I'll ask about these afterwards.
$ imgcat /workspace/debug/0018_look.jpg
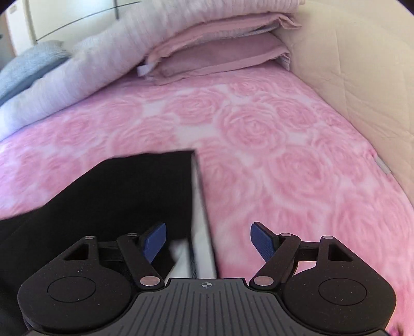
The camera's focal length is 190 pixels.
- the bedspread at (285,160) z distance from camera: 34.1 cm.
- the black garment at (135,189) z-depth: 28.0 cm.
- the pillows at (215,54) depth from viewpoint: 43.7 cm.
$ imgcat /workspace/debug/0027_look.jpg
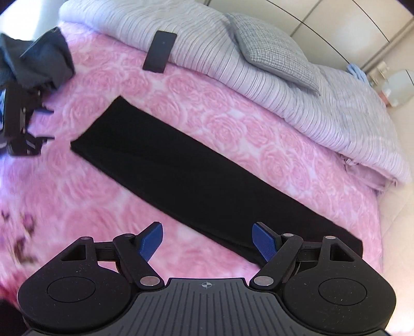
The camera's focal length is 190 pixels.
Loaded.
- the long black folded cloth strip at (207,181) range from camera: 48.0 cm.
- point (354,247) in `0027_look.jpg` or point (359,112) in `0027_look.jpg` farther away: Point (359,112) in `0027_look.jpg`.
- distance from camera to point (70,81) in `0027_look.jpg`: 44.5 cm.
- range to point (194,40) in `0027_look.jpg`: 55.7 cm.
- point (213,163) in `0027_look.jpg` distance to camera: 50.6 cm.
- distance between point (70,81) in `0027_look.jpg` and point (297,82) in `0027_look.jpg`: 81.6 cm.
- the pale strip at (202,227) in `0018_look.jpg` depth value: 26.2 cm.
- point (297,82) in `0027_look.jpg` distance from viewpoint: 62.8 cm.
